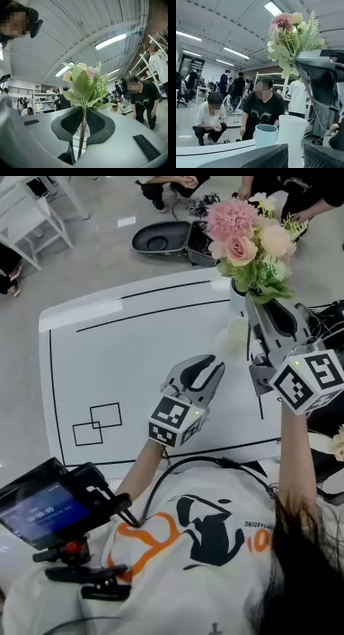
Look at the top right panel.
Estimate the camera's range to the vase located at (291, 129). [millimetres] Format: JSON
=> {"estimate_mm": 135}
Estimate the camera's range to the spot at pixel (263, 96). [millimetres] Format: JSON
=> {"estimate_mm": 1097}
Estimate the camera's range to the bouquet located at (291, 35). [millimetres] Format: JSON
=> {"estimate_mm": 195}
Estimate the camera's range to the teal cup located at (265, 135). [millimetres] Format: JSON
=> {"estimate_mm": 270}
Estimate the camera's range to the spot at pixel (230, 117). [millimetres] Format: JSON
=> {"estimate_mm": 2226}
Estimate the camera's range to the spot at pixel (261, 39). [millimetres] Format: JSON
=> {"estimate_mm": 3292}
